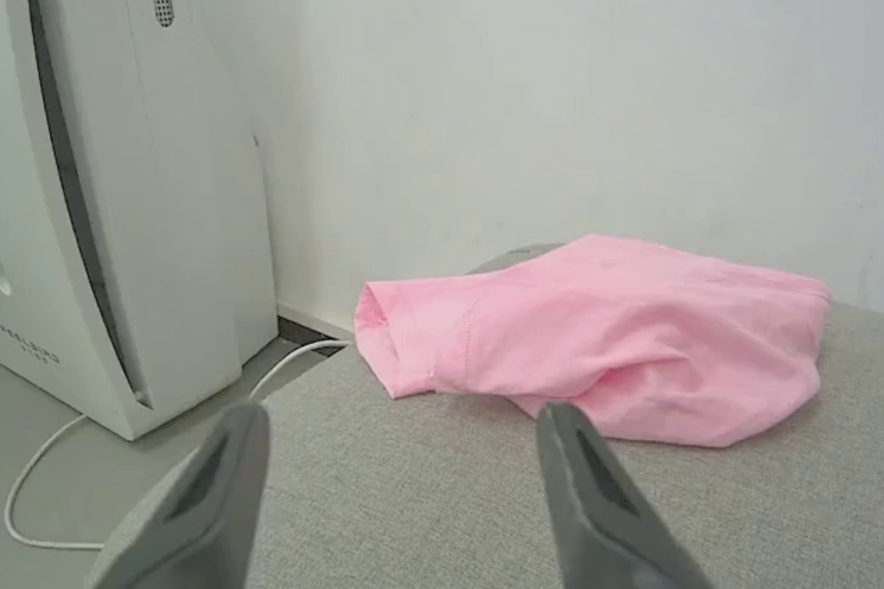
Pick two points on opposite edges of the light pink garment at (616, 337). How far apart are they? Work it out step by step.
Actual size ≈ 29.9 cm
Edge pixels: (364, 291), (817, 374)
Apparent size = √((817 - 364)² + (374 - 291)²) = 461 px
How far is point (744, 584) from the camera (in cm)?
26.9
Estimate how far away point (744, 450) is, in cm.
33.1
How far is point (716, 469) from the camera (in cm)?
32.2
